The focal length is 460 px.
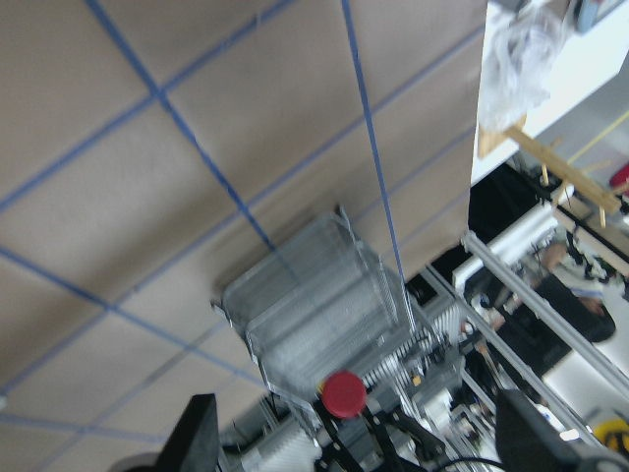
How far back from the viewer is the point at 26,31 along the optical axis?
37.5cm

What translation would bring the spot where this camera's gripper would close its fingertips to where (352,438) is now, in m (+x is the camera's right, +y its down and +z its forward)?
(0.027, 0.166, 0.348)

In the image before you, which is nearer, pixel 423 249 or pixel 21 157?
pixel 21 157

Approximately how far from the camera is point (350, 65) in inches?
24.09

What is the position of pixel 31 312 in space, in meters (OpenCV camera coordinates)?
(-0.369, 0.096, 0.589)

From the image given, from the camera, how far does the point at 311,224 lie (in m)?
0.796

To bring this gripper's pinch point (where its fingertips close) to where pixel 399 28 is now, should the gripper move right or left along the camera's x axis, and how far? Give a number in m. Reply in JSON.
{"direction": "right", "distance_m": 0.099}

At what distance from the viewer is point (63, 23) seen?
15.22 inches

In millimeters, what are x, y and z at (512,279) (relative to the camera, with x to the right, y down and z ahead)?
(524, 112, 1222)

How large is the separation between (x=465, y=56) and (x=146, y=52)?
1.701 feet

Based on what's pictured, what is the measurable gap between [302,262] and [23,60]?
0.556 meters

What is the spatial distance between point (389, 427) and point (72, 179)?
17.64 inches

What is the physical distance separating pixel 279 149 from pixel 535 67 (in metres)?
0.629

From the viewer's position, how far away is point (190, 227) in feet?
2.133

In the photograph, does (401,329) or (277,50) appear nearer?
(277,50)

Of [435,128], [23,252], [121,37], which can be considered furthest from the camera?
[435,128]

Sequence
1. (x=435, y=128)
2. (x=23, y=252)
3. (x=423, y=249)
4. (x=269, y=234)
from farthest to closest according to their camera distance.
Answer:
(x=423, y=249), (x=435, y=128), (x=269, y=234), (x=23, y=252)

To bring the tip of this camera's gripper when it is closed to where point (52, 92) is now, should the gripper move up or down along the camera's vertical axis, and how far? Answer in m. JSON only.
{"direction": "up", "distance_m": 0.191}

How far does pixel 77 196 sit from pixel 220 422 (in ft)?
3.011

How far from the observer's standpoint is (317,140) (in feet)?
2.221

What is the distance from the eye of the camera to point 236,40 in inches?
19.32

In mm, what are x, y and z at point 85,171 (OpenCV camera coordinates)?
(-252, -72, 496)

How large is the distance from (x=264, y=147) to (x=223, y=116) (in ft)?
0.290

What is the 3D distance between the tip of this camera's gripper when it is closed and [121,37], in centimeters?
40.7

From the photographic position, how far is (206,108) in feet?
1.735

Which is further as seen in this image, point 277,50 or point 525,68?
point 525,68

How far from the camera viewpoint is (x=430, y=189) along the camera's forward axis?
3.306 feet
